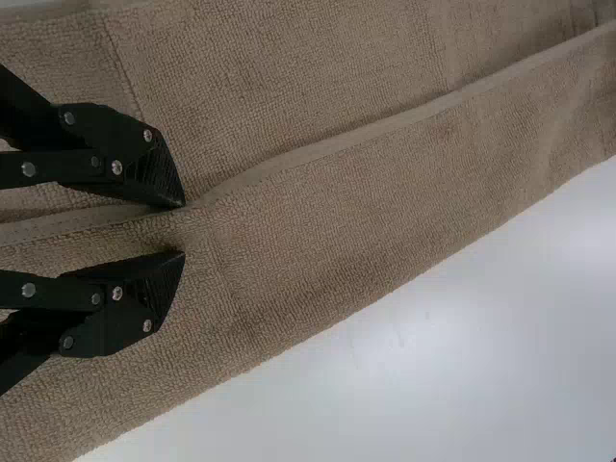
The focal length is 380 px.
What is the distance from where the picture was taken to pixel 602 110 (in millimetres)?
338

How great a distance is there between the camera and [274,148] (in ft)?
0.73

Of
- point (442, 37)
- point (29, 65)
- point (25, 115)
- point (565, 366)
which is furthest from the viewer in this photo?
point (565, 366)

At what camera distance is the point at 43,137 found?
122 millimetres

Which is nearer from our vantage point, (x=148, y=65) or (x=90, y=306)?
(x=90, y=306)

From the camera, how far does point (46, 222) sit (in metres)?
0.16

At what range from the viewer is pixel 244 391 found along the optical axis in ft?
0.77

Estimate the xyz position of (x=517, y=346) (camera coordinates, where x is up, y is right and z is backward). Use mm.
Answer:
(-106, 185, -340)

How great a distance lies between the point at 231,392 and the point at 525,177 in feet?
0.89

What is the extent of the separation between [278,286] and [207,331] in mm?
48

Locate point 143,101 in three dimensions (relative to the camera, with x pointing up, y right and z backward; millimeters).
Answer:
(65, -85, -191)

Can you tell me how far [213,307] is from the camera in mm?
210

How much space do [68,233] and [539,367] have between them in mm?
400

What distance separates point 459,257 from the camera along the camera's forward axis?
11.61 inches

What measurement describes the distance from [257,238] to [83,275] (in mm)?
101

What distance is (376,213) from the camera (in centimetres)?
25.3

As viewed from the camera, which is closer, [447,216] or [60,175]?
[60,175]
